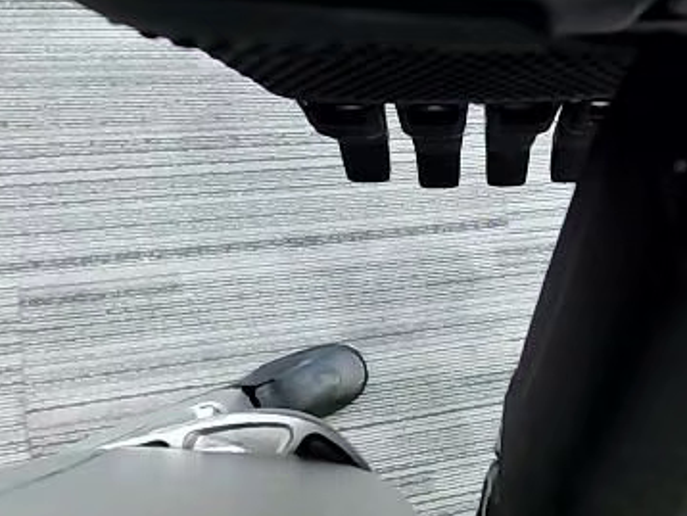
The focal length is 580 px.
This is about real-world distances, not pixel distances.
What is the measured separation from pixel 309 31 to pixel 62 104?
2.061 feet

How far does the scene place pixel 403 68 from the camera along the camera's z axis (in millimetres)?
75

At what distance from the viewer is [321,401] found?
1.877 feet

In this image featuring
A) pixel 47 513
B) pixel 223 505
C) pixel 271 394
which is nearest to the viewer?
pixel 47 513

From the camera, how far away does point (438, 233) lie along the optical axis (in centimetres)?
62.4

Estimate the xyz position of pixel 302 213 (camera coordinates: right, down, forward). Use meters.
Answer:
(-0.040, -0.045, 0.624)

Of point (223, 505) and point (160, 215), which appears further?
point (160, 215)

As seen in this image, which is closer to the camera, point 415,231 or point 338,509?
point 338,509

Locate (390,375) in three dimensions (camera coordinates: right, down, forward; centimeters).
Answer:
(4.9, 12.1, 59.9)

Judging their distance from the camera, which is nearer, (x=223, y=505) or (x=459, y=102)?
(x=459, y=102)

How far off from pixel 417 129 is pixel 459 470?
0.524m

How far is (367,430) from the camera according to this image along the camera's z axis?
590mm

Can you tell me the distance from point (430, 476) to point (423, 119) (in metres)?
0.527

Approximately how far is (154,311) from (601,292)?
591 mm

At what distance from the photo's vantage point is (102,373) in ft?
1.948

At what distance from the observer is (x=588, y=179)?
0.177 ft

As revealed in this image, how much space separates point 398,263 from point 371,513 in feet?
1.632

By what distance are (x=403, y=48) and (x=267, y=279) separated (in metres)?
0.551

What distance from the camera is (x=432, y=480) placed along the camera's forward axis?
0.580 metres

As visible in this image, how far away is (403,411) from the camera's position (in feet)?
1.944

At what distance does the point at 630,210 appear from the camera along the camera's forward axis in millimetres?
45

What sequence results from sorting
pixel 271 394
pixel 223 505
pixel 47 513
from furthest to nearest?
pixel 271 394 > pixel 223 505 > pixel 47 513

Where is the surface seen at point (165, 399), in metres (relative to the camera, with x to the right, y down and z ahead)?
(-0.159, 0.133, 0.592)
